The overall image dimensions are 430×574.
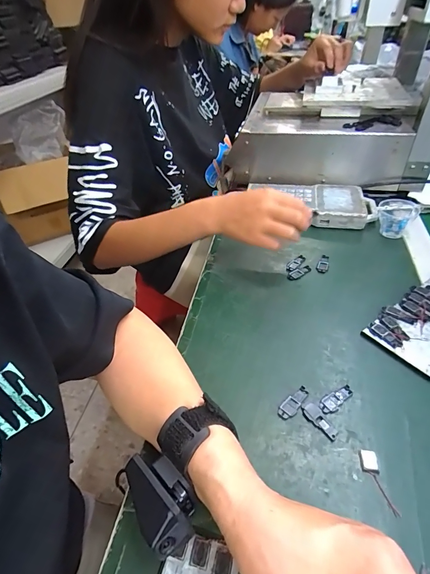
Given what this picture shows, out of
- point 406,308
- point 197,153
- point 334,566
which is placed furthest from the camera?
point 197,153

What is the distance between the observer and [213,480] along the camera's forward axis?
0.206 meters

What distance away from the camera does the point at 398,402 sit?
322 mm

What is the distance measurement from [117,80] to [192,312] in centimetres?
42.1

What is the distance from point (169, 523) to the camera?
21.5 cm

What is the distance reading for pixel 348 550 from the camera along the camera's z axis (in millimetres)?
165

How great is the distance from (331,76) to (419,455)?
0.618 m

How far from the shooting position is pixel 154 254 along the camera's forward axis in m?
0.539

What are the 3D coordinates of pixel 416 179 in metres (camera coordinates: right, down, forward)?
(0.348, -0.185, 0.574)

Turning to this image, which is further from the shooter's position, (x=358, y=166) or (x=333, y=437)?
(x=358, y=166)

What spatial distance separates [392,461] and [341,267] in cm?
26.7

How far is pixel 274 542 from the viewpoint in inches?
6.73

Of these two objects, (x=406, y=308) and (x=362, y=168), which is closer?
(x=406, y=308)

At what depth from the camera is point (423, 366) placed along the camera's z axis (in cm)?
34.3

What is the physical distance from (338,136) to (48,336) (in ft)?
1.786

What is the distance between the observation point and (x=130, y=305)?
0.340 meters

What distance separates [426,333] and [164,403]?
0.993ft

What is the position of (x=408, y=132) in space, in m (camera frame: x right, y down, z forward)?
(0.315, -0.250, 0.540)

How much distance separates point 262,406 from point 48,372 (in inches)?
7.80

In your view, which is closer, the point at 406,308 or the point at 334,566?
the point at 334,566

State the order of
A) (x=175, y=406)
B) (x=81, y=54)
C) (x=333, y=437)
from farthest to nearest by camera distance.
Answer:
(x=81, y=54) → (x=333, y=437) → (x=175, y=406)

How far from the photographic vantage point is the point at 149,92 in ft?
1.981

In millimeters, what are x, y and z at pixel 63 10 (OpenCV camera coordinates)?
(-642, -1170, 1410)
